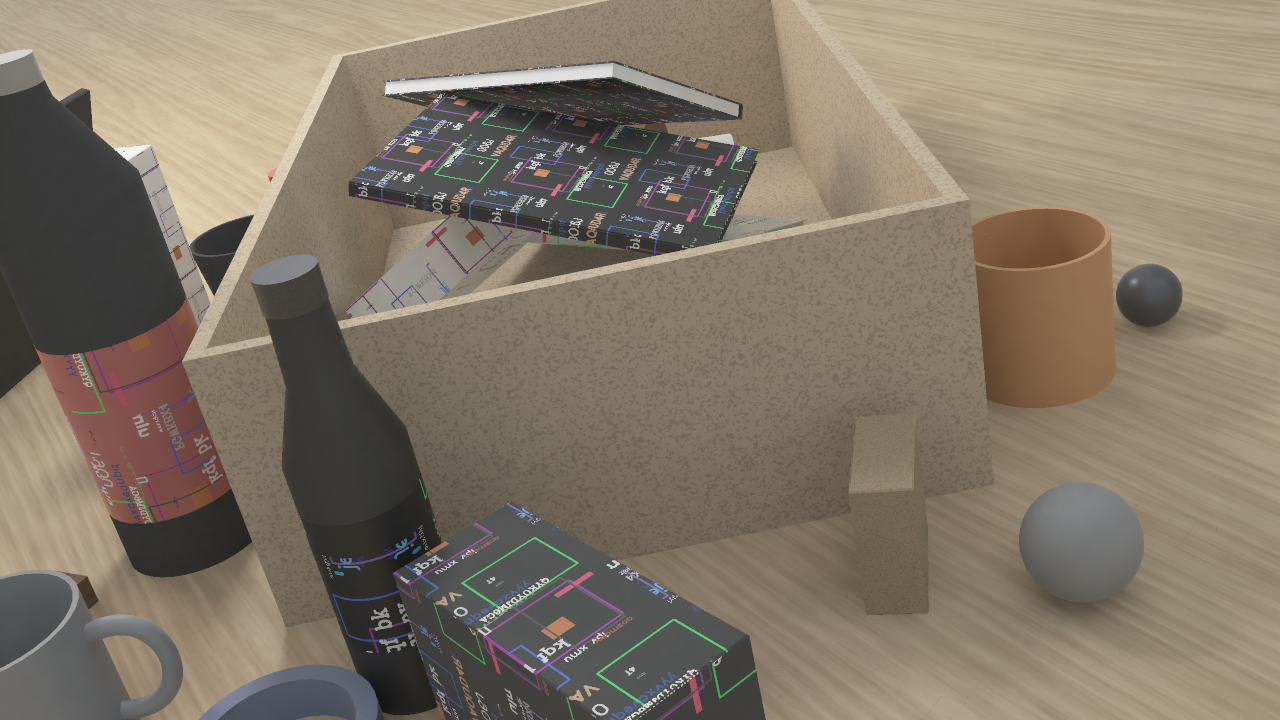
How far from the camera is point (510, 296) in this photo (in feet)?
2.253

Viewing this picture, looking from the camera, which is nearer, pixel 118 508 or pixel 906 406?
pixel 906 406

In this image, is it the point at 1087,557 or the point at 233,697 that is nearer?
the point at 1087,557

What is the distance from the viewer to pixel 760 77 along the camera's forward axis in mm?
1250

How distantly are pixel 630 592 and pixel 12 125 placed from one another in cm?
42.3

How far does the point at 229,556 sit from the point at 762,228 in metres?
0.446

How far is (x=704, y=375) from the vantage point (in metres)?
0.715

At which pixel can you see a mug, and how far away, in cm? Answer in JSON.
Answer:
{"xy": [71, 654], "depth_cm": 65.5}

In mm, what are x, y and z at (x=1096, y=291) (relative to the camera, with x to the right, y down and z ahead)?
(262, -39, 791)

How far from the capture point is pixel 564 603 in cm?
58.2

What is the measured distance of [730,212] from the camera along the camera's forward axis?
875 mm

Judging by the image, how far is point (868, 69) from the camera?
145.3cm

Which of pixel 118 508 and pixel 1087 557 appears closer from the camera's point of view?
pixel 1087 557

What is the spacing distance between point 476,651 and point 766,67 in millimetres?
787

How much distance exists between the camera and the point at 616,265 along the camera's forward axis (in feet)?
2.271

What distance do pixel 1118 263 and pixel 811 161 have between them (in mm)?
298

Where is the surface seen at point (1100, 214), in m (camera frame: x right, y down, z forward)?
(0.345, -0.109, 1.035)

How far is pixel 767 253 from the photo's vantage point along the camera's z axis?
0.686 m

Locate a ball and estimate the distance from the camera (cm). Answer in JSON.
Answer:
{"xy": [1149, 295], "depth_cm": 85.2}
